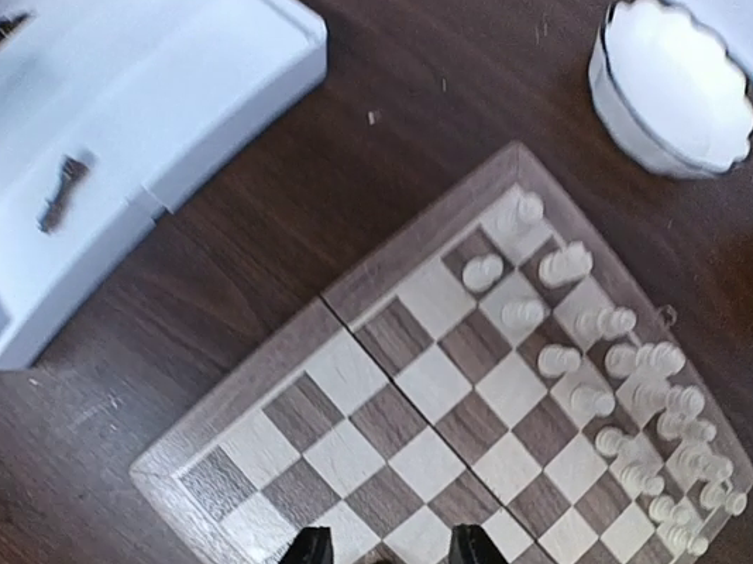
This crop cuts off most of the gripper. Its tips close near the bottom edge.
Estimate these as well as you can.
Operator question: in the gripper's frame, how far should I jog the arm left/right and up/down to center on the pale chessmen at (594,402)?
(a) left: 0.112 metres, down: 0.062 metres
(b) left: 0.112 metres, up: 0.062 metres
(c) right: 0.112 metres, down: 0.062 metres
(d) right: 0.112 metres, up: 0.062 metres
(c)

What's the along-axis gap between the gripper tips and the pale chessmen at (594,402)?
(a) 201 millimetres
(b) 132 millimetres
(b)

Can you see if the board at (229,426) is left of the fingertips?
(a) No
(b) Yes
(b)

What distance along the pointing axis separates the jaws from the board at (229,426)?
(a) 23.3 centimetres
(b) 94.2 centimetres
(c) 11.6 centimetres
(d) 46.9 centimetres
(c)

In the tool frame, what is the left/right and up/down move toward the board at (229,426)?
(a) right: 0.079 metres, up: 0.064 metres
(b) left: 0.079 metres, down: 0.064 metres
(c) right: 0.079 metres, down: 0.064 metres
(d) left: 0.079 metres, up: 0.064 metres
(b)

